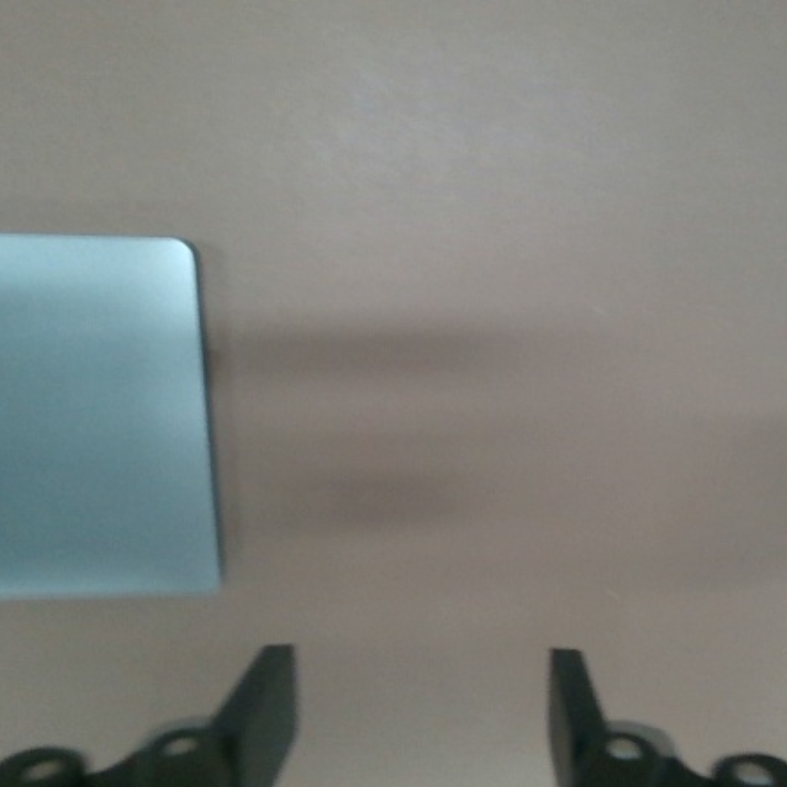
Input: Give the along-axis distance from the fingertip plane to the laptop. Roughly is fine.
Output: 24 centimetres
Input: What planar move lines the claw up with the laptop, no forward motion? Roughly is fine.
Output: Left by 23 centimetres and up by 1 centimetre
